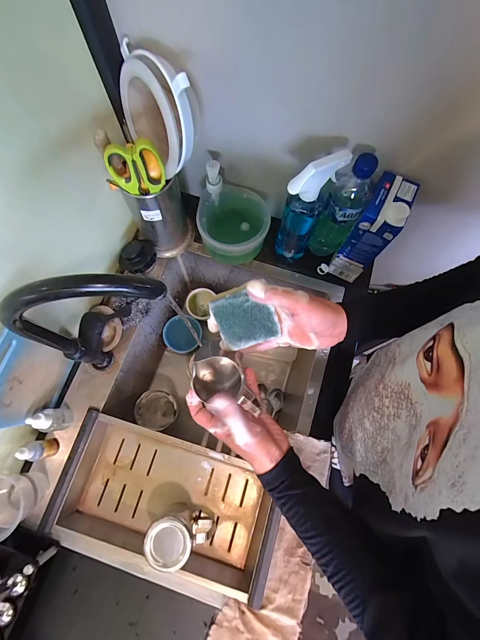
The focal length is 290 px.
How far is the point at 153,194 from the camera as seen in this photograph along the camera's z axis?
18.83 inches

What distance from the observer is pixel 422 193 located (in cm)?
51.6

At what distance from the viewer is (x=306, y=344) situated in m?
0.397

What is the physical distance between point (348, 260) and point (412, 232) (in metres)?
0.158

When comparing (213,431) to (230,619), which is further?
(230,619)

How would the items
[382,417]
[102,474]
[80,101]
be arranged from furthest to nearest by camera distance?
1. [102,474]
2. [80,101]
3. [382,417]

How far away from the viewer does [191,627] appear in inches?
17.28

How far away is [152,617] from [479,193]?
84.6 cm

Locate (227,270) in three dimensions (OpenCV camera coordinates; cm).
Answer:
(-2.9, -11.0, 66.6)

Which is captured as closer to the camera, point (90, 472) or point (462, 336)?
point (462, 336)

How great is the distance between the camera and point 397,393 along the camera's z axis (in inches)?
12.31

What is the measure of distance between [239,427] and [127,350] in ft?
1.048

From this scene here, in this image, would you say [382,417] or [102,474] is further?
[102,474]

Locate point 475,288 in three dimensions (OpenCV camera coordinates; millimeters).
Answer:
(306, -40, 386)

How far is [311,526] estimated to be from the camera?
1.072ft

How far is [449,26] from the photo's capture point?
0.924 feet

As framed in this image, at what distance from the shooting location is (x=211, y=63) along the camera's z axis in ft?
1.337

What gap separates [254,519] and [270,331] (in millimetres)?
382

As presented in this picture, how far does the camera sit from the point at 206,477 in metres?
0.543

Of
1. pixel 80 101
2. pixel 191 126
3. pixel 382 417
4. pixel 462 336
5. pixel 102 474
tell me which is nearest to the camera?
pixel 462 336

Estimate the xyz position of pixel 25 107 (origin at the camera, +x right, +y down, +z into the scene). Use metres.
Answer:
(-0.329, -0.325, 0.454)

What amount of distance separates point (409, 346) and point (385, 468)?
0.144 meters

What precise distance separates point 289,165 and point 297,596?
0.714 m
